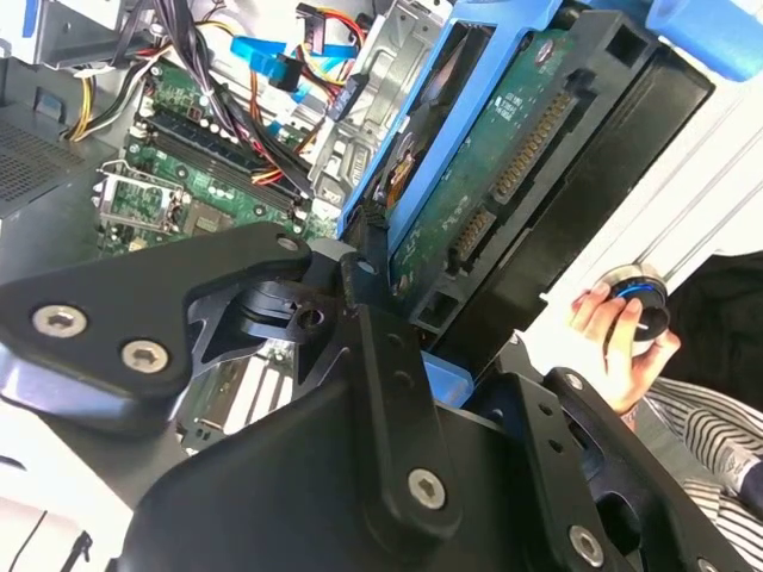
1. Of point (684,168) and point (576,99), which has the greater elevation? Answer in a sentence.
Point (576,99) is higher.
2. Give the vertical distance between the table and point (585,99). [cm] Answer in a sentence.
Its height is 32.7 centimetres.
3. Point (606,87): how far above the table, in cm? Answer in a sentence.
Its height is 32.8 centimetres.
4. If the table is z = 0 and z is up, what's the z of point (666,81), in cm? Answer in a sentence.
Its height is 32.9 centimetres.
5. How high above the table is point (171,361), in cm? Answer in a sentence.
Its height is 37.1 centimetres.
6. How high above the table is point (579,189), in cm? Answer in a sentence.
It's 32.8 centimetres up.
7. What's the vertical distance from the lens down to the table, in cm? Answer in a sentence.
The camera is at 42.2 centimetres.
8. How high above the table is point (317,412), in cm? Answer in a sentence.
It's 36.8 centimetres up.
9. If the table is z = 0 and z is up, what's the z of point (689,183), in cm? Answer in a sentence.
It's 0.0 centimetres up.
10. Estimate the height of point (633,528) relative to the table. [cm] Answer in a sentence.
Its height is 36.8 centimetres.
